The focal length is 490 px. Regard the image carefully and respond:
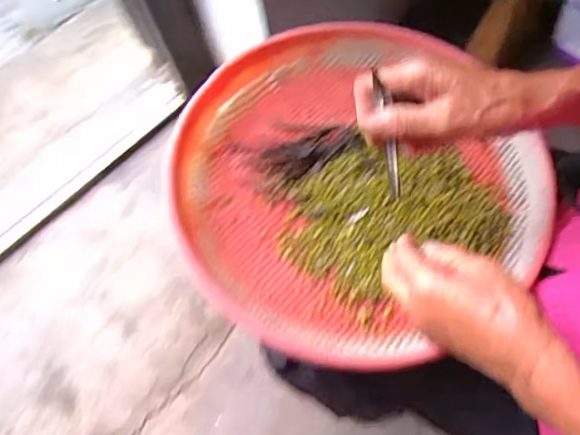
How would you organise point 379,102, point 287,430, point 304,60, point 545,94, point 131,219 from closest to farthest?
point 545,94 → point 379,102 → point 304,60 → point 287,430 → point 131,219

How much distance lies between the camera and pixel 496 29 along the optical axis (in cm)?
98.2

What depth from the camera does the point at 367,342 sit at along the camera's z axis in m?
0.413

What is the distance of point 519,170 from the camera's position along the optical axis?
465 mm

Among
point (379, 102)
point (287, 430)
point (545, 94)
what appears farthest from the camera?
point (287, 430)

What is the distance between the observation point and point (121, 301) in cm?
87.3

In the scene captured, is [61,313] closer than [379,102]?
No

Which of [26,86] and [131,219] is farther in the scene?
[26,86]

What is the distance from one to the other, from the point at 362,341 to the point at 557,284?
166 mm

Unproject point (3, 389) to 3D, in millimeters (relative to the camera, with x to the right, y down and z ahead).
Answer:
(-408, 246, 829)

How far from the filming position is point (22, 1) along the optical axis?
1.309 metres

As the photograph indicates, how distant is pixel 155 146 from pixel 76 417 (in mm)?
446

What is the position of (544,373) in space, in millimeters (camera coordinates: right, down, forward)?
(150, 92, 276)

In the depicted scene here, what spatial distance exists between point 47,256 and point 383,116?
2.382 feet

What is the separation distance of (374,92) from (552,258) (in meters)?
0.217

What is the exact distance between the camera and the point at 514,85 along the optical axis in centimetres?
29.0

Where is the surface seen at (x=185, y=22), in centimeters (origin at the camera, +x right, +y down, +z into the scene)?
(-16.9, -32.5, 82.3)

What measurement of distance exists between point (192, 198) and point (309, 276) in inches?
5.23

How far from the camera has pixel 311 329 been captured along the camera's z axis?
1.381 ft

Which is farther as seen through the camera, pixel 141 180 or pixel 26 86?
pixel 26 86

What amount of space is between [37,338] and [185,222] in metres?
0.509

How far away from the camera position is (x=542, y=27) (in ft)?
3.286

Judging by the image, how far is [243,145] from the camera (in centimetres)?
50.2
